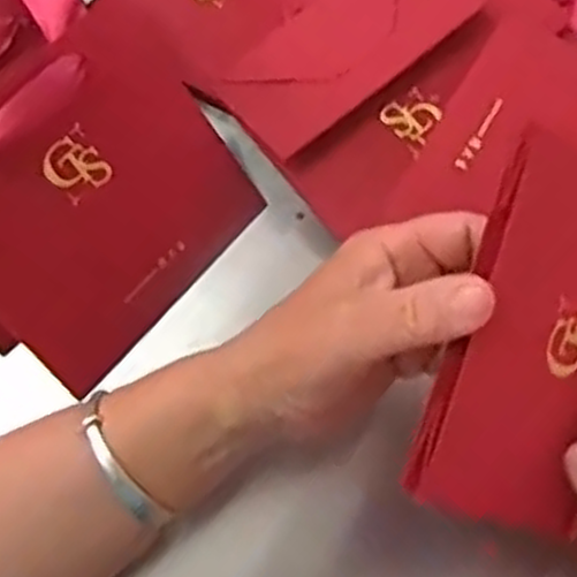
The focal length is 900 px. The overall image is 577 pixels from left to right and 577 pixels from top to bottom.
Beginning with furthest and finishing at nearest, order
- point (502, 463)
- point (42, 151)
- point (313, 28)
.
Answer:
point (313, 28) > point (42, 151) > point (502, 463)

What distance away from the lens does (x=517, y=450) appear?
327mm

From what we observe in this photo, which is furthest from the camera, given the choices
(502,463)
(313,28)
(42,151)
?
(313,28)

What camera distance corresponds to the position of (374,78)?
451 millimetres

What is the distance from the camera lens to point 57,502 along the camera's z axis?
0.36 meters

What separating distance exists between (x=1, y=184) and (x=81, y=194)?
3.8cm

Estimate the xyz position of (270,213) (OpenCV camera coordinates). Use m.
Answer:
(-0.010, -0.041, 0.481)

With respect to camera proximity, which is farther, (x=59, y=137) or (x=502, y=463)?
(x=59, y=137)

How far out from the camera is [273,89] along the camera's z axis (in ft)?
1.51

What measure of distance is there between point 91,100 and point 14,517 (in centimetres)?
18.1

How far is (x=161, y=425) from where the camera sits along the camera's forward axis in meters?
0.36

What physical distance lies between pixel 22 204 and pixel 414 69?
0.21 m

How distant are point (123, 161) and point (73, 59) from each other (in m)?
0.06

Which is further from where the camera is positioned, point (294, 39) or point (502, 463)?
point (294, 39)

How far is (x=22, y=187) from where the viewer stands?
403 mm

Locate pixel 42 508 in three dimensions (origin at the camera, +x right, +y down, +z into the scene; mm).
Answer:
(-97, 86, 365)

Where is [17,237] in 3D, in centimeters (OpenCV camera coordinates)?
(-12.5, -2.4, 41.2)

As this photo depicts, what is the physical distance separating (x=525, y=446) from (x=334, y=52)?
0.756 feet

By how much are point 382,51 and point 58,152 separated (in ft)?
0.57

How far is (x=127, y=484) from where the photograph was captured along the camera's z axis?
367mm

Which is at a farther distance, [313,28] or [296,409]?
[313,28]

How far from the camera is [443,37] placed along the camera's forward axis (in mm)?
455

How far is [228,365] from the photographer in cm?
35.6
